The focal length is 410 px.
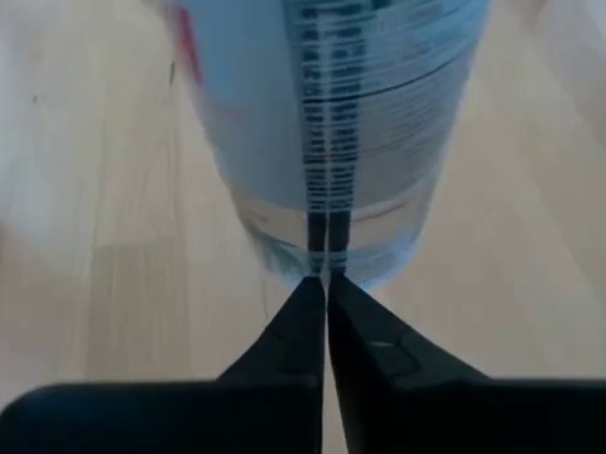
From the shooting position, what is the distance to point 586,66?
262 mm

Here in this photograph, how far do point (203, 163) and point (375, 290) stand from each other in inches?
4.63

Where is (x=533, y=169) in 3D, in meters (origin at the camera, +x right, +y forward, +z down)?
(0.124, 0.226, -0.031)

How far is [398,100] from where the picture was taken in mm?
72

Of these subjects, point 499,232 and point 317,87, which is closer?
point 317,87

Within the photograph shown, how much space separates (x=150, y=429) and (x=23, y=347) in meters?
0.191

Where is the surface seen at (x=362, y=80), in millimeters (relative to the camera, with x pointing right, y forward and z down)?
(10, 67, -24)

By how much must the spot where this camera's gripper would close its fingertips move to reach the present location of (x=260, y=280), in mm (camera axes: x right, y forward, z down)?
(-28, 89, 7)

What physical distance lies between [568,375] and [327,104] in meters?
0.173

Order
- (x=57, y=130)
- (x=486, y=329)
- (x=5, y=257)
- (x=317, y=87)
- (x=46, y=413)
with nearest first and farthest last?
(x=46, y=413)
(x=317, y=87)
(x=486, y=329)
(x=5, y=257)
(x=57, y=130)

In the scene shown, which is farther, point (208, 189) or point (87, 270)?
point (208, 189)

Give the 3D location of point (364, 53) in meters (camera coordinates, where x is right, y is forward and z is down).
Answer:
(0.009, 0.064, -0.027)

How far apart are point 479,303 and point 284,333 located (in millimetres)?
147

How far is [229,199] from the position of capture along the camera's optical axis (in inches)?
8.64

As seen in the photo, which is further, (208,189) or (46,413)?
(208,189)

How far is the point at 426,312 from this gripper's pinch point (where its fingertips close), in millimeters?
96

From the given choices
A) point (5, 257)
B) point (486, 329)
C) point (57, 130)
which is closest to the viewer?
point (486, 329)

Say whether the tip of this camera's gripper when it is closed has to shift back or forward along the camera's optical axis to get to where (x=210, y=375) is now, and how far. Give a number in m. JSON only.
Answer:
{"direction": "forward", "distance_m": 0.068}

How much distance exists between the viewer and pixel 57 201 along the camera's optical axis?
22.2 centimetres

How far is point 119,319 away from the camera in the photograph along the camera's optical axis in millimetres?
190

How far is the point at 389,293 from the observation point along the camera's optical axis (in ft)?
0.637

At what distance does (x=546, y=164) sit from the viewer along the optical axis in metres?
0.227

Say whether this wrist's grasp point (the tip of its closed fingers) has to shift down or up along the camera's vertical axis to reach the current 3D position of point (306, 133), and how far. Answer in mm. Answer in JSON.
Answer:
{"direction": "up", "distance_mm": 36}

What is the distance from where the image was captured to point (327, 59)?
64 millimetres

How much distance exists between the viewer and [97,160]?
234mm

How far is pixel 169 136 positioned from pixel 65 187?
0.212 feet

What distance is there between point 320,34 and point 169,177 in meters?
0.183
